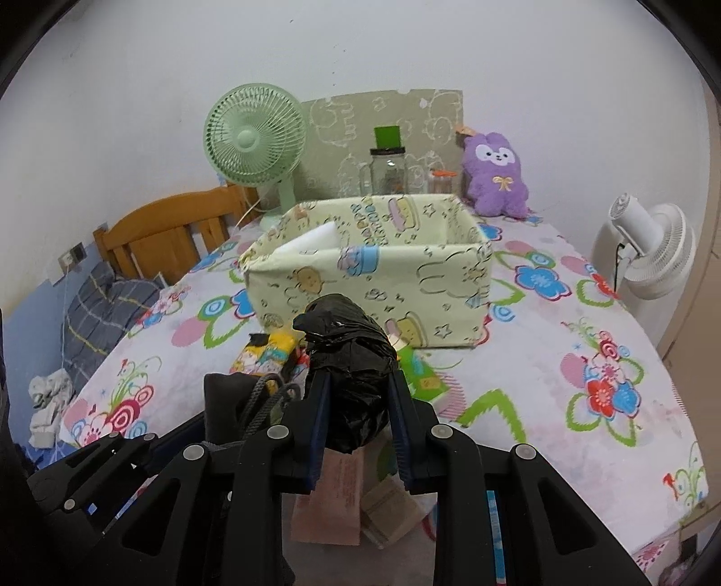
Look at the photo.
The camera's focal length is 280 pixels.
Question: Give the depth of pixel [335, 513] relative to the camera. Measure in inches.
Answer: 4.9

Question: Depth of pixel [406, 519] from the viewer (inches)?
Answer: 4.6

Question: For this photo, is pixel [439, 327] or the black bag at [349, 360] closer to the camera?
Answer: black bag at [349, 360]

Question: What distance separates pixel [406, 519] from the black bag at [349, 360] (inches)?
Answer: 3.8

Question: As seen in the photo, which lies farther from the camera: pixel [363, 233] or the fabric bin at [374, 266]?
Answer: pixel [363, 233]

